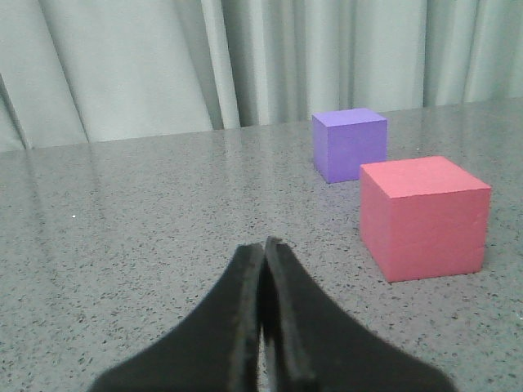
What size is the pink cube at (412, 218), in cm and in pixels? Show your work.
Actual size ≈ 8.3 cm
Edge pixels: (360, 224), (488, 211)
Size in pixels = sqrt((488 - 360)^2 + (224 - 211)^2) = 129 px
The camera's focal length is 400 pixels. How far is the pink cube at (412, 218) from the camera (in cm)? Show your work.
Distance = focal length * actual size / size in pixels = 400 * 8.3 / 129 = 25.7 cm
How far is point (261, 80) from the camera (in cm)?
63.6
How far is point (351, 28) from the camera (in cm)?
64.5
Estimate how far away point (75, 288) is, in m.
0.27
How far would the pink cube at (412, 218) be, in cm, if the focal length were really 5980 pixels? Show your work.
Distance = focal length * actual size / size in pixels = 5980 * 8.3 / 129 = 384.8 cm
